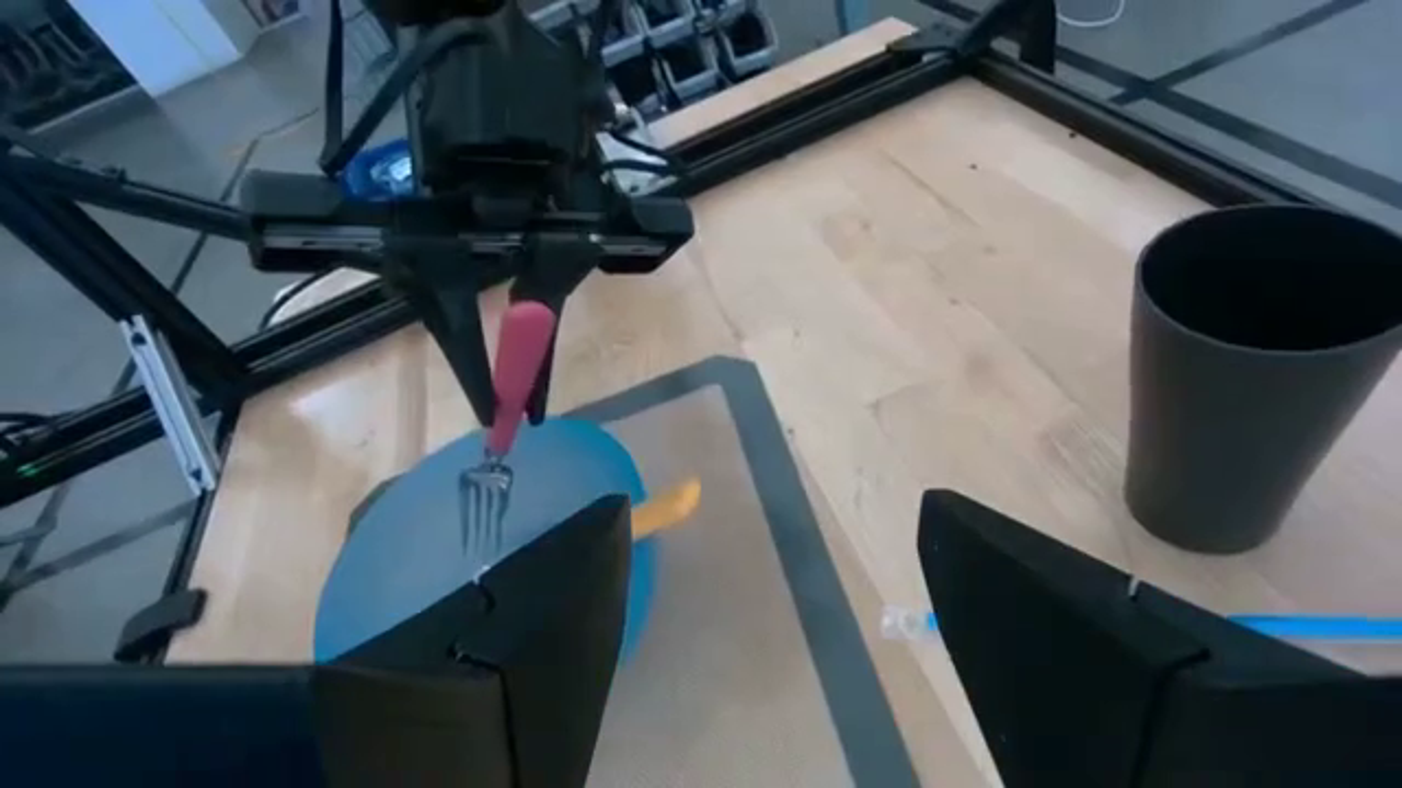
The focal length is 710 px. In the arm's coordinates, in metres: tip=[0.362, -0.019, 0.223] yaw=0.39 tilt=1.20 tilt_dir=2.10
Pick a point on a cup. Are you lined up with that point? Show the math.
Cup: at (1267, 281)
Spot straight below the gripper: below the image
Error right in the image ~ 0.168 m
Error up in the image ~ 0.156 m
Image right, in the arm's axes = (cos(yaw), sin(yaw)) = (cos(0.39), sin(0.39)) = (0.925, 0.380)
Image up, in the arm's axes = (-sin(yaw), cos(yaw)) = (-0.380, 0.925)
Move = error right * image right + error up * image up = 0.168 * (0.925, 0.380) + 0.156 * (-0.380, 0.925) = (0.096, 0.208) m
Goal = tip + move = (0.362, -0.019) + (0.096, 0.208) = (0.458, 0.189) m
Length of the move = sqrt(0.096**2 + 0.208**2) = 0.229 m
Lined up (within 0.02 m)? 0.229 >= 0.02, so no
